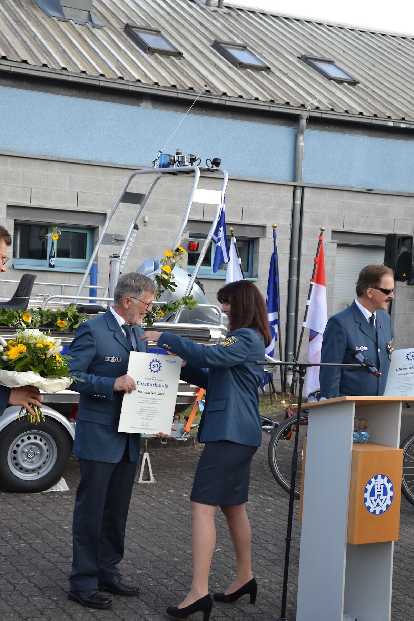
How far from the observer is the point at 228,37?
16719mm

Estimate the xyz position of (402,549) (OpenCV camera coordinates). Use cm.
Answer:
(151, 185, 582)

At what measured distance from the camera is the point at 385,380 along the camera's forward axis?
537 centimetres

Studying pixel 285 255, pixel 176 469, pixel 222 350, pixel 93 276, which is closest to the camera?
pixel 222 350

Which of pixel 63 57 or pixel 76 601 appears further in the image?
pixel 63 57

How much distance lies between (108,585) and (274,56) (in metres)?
14.2

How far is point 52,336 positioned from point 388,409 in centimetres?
353

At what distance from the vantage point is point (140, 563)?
5.23m

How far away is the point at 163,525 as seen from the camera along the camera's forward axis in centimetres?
616

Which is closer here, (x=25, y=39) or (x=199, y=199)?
(x=199, y=199)

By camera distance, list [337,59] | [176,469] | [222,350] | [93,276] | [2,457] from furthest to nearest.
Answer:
[337,59], [93,276], [176,469], [2,457], [222,350]

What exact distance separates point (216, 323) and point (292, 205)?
5.78 m

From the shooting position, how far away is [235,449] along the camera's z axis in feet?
14.0

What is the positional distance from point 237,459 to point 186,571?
127cm

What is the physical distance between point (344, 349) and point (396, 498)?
143 cm

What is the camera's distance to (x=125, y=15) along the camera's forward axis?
15977 mm

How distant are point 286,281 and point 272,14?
8.21 metres

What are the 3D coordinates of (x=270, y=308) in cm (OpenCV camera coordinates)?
(107, -3, 1278)

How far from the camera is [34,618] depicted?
4227 millimetres

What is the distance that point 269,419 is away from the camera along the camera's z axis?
8.70 metres

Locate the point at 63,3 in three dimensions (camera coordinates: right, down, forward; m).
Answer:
(-2.81, -6.02, 14.80)

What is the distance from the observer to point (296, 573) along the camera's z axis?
17.1 ft

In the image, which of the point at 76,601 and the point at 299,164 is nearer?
the point at 76,601
